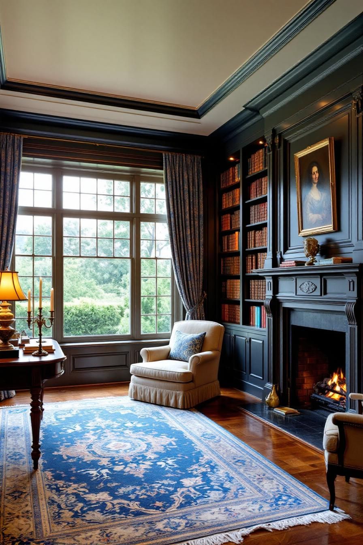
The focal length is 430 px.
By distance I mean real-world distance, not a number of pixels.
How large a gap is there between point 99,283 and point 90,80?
2681mm

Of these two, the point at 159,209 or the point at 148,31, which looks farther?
the point at 159,209

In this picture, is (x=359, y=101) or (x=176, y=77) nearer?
(x=359, y=101)

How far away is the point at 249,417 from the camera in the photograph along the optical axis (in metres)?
4.47

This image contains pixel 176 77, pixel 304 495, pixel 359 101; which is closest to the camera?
pixel 304 495

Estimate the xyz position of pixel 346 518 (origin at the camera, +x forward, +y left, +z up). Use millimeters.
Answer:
(2512, -970, -1438)

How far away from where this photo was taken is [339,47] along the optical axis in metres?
3.73

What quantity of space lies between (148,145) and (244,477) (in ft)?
15.1

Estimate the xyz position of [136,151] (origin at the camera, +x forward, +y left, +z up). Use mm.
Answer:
(6141, 647, 1739)

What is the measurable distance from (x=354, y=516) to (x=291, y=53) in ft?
12.4

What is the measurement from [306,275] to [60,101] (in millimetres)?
3485

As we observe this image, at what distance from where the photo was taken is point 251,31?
3795 millimetres

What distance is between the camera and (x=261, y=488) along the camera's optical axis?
2881 millimetres

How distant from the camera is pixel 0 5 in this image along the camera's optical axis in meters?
3.44

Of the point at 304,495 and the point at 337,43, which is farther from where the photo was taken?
the point at 337,43

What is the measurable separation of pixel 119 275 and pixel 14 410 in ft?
7.66

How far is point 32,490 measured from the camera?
9.39 feet

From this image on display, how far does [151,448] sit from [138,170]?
404 centimetres

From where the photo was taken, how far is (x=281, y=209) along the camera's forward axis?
15.5 feet

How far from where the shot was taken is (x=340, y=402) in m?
4.21

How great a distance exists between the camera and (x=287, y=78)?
441cm

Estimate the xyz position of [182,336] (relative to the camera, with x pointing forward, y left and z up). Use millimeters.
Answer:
(5328, -18, -794)

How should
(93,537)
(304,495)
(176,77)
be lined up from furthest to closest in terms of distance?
(176,77) > (304,495) > (93,537)
